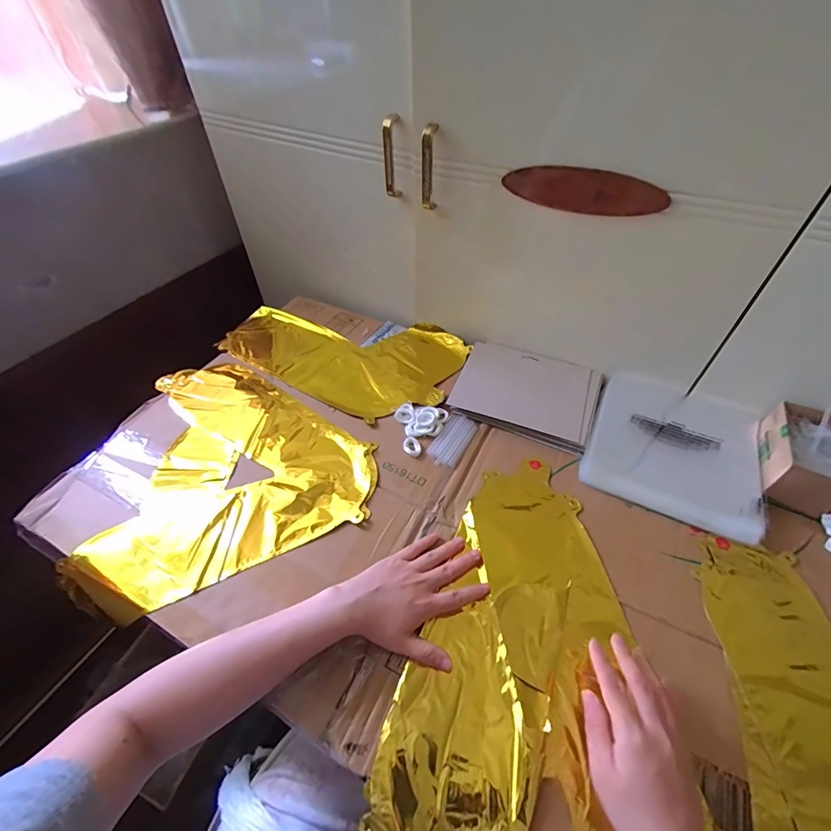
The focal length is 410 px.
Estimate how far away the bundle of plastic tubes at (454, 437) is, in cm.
57.5
